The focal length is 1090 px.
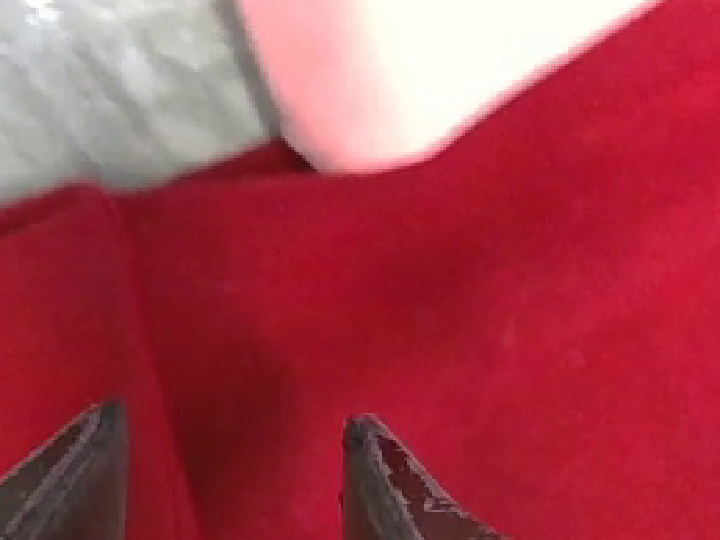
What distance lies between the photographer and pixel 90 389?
0.18 metres

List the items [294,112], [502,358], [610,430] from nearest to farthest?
1. [294,112]
2. [502,358]
3. [610,430]

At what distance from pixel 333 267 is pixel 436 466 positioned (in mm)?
52

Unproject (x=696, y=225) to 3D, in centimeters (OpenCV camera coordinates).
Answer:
(6.1, -0.8, 20.4)

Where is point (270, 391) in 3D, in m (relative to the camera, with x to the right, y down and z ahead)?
(-0.016, 0.022, 0.190)

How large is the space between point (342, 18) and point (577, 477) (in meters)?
0.12

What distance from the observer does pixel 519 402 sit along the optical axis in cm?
21.7

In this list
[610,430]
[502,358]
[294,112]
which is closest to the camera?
[294,112]

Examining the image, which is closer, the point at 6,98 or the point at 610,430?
the point at 6,98

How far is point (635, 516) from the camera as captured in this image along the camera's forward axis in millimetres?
235

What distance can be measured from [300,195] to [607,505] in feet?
0.34

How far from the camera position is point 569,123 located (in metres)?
0.19

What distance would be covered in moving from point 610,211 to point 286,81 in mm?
67

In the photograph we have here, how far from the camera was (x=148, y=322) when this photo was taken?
18.2cm

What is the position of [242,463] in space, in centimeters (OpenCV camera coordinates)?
(-2.1, 3.5, 19.4)

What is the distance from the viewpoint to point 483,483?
219 mm

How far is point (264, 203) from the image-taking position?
180 mm

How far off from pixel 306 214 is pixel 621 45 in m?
0.06

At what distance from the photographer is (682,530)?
24.1 cm

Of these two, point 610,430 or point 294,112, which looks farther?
point 610,430

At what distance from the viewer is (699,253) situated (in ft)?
0.73
